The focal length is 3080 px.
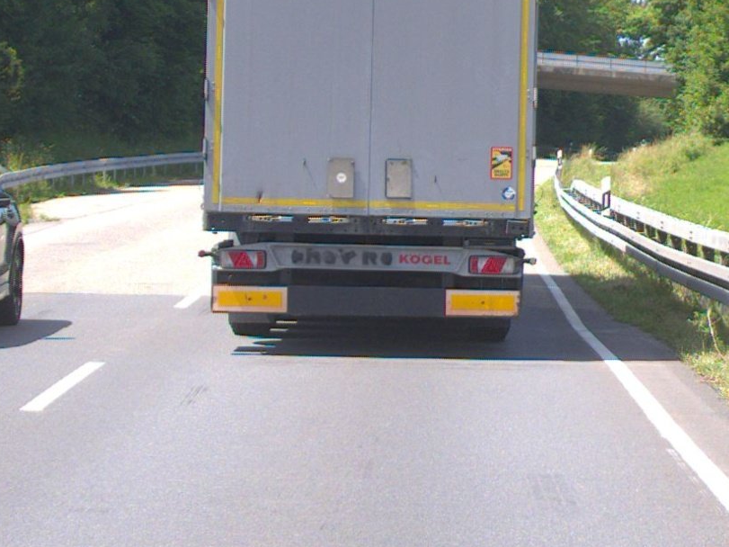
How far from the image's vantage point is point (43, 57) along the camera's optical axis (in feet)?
244

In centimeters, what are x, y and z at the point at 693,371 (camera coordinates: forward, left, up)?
(2204, -236, -69)

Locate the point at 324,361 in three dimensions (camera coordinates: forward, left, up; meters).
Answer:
(22.65, 0.29, -0.64)

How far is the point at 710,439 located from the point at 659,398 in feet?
9.57

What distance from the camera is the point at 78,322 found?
26.4 metres

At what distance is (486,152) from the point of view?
23038 millimetres

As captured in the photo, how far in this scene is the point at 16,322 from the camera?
2556cm

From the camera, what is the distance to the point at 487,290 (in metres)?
23.2

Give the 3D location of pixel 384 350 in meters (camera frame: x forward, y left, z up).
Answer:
(23.68, -0.15, -0.59)

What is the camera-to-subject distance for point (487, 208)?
2293cm

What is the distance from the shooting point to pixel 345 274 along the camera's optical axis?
23778 mm

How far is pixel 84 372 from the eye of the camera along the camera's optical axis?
2085 centimetres

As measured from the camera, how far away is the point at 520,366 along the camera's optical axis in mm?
22519
